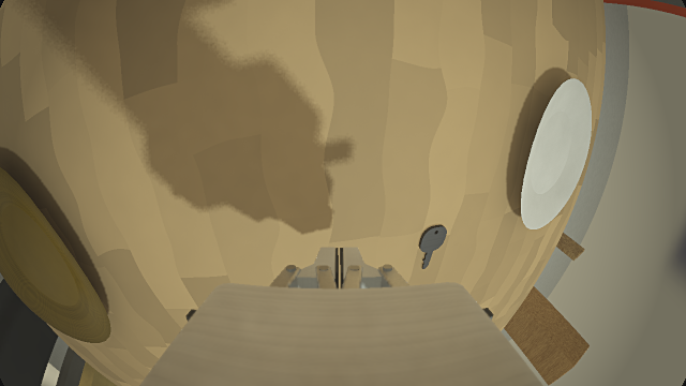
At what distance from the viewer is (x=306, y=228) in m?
0.156

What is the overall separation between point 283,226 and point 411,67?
0.413ft

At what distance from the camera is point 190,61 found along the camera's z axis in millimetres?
93

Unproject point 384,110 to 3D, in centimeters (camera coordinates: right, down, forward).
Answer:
(2.4, -4.8, 13.4)

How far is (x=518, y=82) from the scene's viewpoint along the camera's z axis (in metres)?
0.149

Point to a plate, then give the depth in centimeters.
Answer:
(556, 154), 20.1 centimeters

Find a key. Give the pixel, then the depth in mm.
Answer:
(431, 241), 192 mm

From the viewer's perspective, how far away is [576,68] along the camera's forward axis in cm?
16.1

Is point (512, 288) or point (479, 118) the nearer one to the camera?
point (479, 118)

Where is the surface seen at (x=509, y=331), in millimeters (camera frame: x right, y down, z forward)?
(951, 792, 994)

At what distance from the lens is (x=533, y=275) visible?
13.62 inches

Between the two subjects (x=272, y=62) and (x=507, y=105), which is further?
(x=507, y=105)

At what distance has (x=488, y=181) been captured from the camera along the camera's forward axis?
18.6 centimetres

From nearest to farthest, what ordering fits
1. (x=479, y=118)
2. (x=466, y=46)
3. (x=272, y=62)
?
(x=272, y=62), (x=466, y=46), (x=479, y=118)

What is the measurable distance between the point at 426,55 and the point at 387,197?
9.6cm

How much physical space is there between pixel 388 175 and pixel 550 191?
240 millimetres

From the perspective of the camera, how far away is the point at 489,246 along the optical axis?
0.233m

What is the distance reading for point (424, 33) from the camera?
0.386ft

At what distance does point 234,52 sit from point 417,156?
12.6cm
